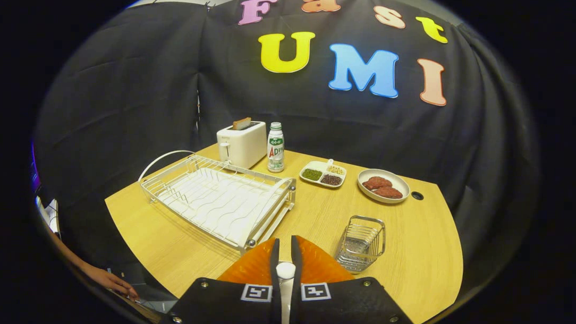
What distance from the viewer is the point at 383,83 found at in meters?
0.656

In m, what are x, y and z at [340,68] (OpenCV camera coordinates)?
(0.249, -0.518, 0.691)

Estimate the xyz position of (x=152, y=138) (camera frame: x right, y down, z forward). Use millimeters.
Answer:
(-777, -169, 767)

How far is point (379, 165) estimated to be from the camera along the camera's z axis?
83.5cm

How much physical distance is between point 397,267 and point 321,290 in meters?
0.340

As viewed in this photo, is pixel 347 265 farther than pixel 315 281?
Yes

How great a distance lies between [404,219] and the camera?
15.57 inches

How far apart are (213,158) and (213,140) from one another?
44.0 centimetres

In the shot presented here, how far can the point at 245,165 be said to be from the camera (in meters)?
0.604

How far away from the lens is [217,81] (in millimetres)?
898

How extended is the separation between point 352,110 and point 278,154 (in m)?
0.464

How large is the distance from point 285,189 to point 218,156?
1.557ft

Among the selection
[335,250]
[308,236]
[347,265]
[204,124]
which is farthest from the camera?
[204,124]

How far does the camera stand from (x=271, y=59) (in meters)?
0.760

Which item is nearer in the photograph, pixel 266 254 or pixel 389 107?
pixel 266 254

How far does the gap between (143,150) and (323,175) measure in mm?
960

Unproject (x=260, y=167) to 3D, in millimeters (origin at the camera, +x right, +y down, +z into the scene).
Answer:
(-108, 22, 668)

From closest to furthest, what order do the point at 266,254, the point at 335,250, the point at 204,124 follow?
1. the point at 266,254
2. the point at 335,250
3. the point at 204,124

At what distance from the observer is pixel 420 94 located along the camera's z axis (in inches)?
23.67

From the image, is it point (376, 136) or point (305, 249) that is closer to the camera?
point (305, 249)

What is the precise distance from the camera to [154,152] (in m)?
0.803

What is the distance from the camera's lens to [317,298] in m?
0.053

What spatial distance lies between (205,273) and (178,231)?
154mm
